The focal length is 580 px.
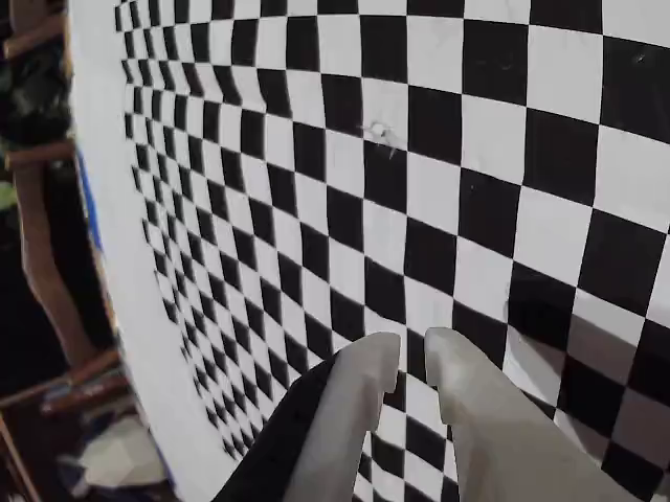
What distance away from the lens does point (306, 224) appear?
0.716 feet

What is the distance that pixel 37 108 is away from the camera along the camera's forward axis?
81.6 centimetres

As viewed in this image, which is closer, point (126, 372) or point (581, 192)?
point (581, 192)

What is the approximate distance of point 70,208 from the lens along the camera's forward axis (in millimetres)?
954

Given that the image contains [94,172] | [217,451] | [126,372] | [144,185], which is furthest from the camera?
[126,372]

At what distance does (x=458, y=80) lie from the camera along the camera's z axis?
0.467 ft

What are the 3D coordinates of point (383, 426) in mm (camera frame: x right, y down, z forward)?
(3, 72, 220)

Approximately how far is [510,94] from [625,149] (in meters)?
0.033

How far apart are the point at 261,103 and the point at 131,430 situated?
123.7 cm

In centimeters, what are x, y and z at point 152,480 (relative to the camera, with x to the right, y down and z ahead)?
(-54.5, 56.8, 118.5)

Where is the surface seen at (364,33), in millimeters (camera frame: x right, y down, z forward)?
(-4, -64, 162)

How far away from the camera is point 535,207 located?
5.37 inches

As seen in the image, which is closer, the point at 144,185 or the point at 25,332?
the point at 144,185

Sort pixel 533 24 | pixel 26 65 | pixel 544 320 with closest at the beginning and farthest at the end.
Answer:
pixel 533 24 → pixel 544 320 → pixel 26 65

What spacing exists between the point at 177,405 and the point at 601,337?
0.457m

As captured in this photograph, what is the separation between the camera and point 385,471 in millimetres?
233

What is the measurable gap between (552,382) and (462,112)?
77 mm

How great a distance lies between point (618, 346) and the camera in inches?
5.05

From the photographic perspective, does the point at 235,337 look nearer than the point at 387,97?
No

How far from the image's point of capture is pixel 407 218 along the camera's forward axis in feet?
0.568

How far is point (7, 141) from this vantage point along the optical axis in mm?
775

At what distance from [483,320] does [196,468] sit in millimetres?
487

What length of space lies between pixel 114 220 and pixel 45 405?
88.9 centimetres
